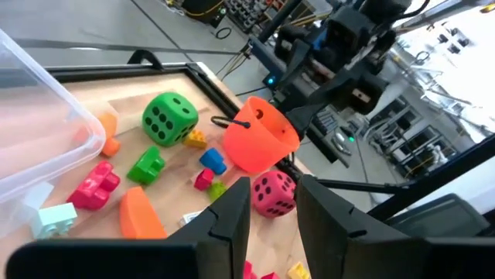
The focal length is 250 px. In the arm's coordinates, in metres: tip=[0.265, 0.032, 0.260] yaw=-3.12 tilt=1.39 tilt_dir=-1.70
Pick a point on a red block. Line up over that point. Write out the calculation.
Red block: pixel (90, 196)
Spot straight below the gripper: below the image
Gap right in the image ≈ -0.067 m
Gap up in the image ≈ 0.138 m
Image right, in the arm's axes = (cos(yaw), sin(yaw)) = (cos(-3.12), sin(-3.12)) = (-1.000, -0.022)
Image up, in the arm's axes = (-sin(yaw), cos(yaw)) = (0.022, -1.000)
Move = gap right · image right + gap up · image up = -0.067 · (-1.000, -0.022) + 0.138 · (0.022, -1.000) = (0.070, -0.137) m
Goal = tip + move = (0.265, 0.032) + (0.070, -0.137) = (0.335, -0.105) m
Distance to move = √(0.070² + (-0.137)²) = 0.154 m
Lined up before moving (within 0.02 m)? 0.154 ≥ 0.02, so no
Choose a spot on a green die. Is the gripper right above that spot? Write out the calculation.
Green die: pixel (171, 116)
Spot straight below the gripper: below the image
Gap right in the image ≈ -0.033 m
Gap up in the image ≈ 0.334 m
Image right, in the arm's axes = (cos(yaw), sin(yaw)) = (cos(-3.12), sin(-3.12)) = (-1.000, -0.022)
Image up, in the arm's axes = (-sin(yaw), cos(yaw)) = (0.022, -1.000)
Move = gap right · image right + gap up · image up = -0.033 · (-1.000, -0.022) + 0.334 · (0.022, -1.000) = (0.040, -0.333) m
Goal = tip + move = (0.265, 0.032) + (0.040, -0.333) = (0.305, -0.301) m
Distance to move = √(0.040² + (-0.333)²) = 0.335 m
Lined up (within 0.02 m)? 0.335 ≥ 0.02, so no
